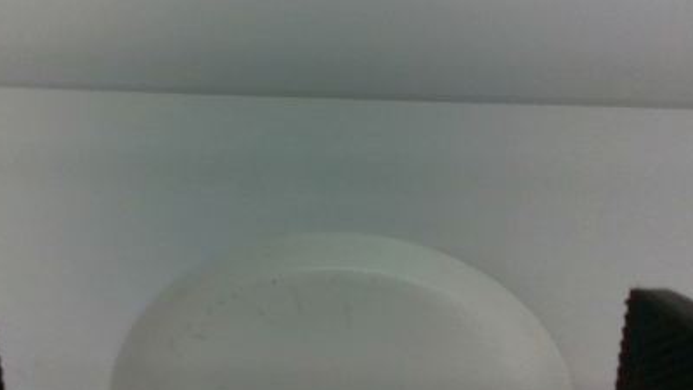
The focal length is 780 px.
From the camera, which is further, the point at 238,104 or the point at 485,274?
the point at 238,104

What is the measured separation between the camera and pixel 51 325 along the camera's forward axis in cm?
36.1

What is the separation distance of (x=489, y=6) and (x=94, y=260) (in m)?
0.375

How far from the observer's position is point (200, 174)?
0.482 metres

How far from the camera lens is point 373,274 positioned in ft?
1.328

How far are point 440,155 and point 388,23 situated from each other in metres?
0.158

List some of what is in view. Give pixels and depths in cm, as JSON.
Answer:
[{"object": "white bowl", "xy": [340, 368], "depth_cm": 34.9}]

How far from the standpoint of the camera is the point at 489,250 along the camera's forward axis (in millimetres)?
438

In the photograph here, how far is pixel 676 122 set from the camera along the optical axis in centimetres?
58.0

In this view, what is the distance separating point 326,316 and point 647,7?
403mm

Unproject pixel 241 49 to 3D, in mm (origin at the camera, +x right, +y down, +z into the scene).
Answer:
(-86, -120, 638)

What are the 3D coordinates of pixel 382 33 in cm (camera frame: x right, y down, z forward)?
(2.9, -13.0, 63.3)

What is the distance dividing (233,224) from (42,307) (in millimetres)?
115

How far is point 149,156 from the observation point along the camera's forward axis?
19.51 inches

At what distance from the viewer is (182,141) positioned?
0.514 m

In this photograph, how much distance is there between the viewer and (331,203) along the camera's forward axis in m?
0.466

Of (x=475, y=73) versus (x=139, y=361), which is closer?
(x=139, y=361)

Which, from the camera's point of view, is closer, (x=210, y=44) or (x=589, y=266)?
(x=589, y=266)
